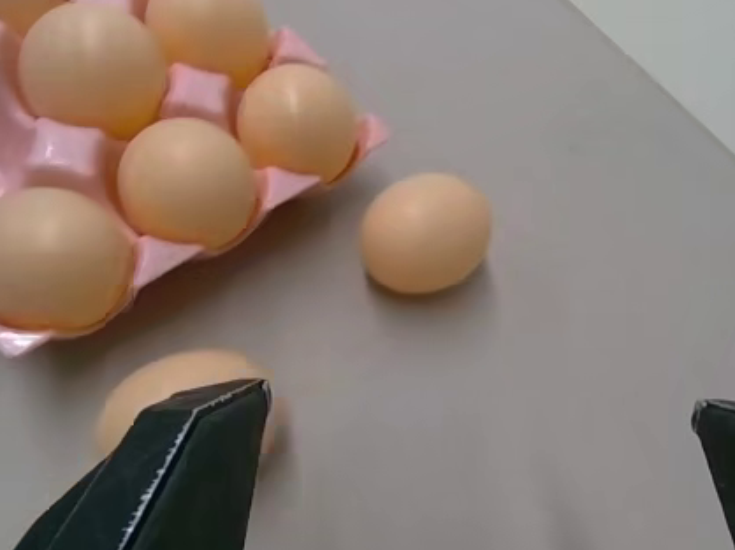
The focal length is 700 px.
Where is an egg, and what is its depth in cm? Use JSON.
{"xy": [46, 253], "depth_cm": 17.2}
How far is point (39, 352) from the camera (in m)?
0.198
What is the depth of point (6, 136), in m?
0.206
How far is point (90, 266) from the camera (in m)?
0.178
